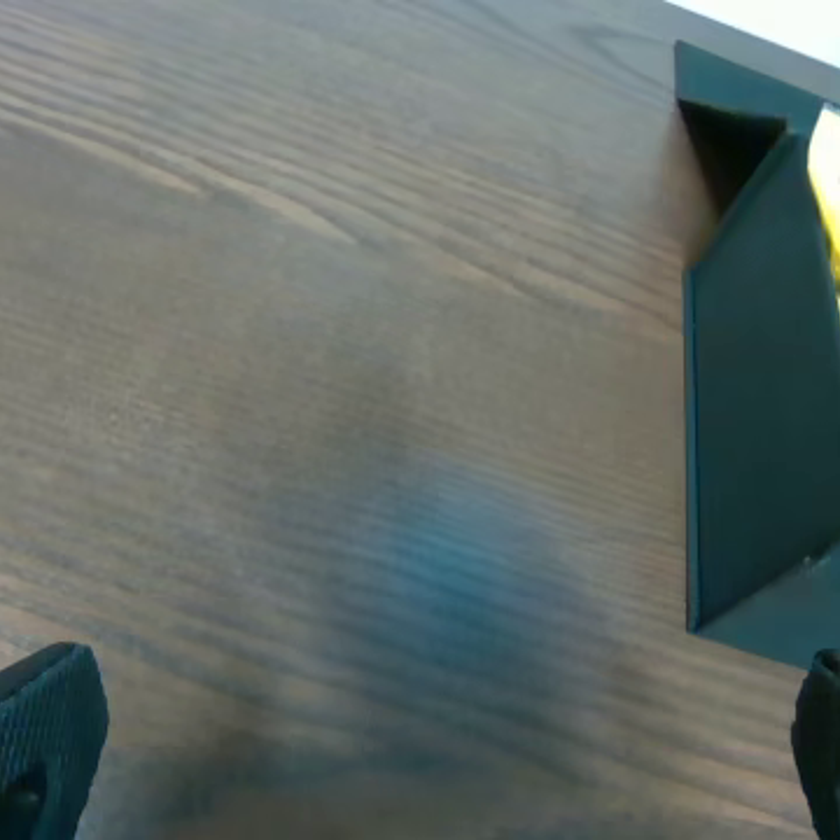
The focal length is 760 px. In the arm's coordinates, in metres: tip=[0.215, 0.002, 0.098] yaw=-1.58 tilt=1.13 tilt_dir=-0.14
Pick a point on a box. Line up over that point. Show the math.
Box: pixel (808, 579)
Going straight down, the gripper lands at: (309, 831)
Gap right in the picture ≈ 0.118 m
Gap up in the picture ≈ 0.059 m
Picture right, in the arm's axes = (cos(yaw), sin(yaw)) = (cos(-1.58), sin(-1.58)) = (-0.009, -1.000)
Picture up, in the arm's axes = (-sin(yaw), cos(yaw)) = (1.000, -0.009)
Move = gap right · picture right + gap up · picture up = 0.118 · (-0.009, -1.000) + 0.059 · (1.000, -0.009) = (0.058, -0.119) m
New position = tip + move = (0.215, 0.002) + (0.058, -0.119) = (0.273, -0.117) m
Distance to move = √(0.058² + (-0.119)²) = 0.132 m
Already lined up (within 0.02 m)? 0.132 ≥ 0.02, so no
